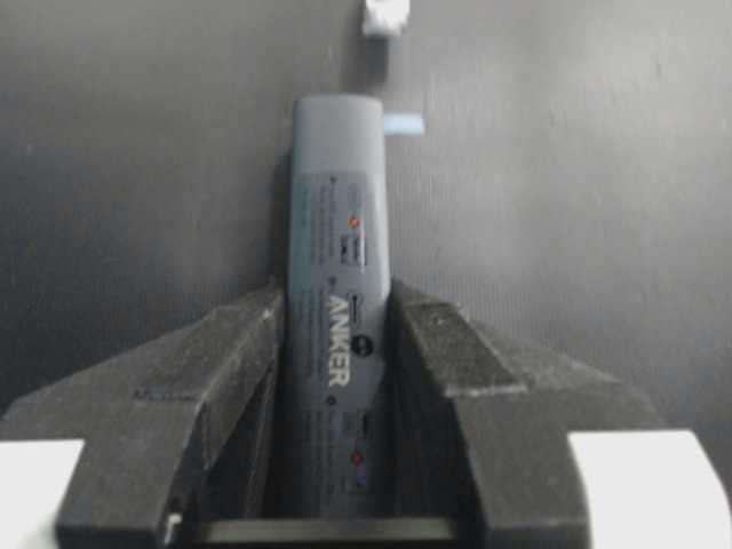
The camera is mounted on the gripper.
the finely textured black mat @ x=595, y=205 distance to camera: 16 cm.
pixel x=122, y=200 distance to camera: 15 cm.
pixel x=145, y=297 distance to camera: 14 cm.
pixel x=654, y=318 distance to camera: 15 cm.
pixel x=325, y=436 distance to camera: 13 cm.
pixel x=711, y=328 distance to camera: 15 cm.
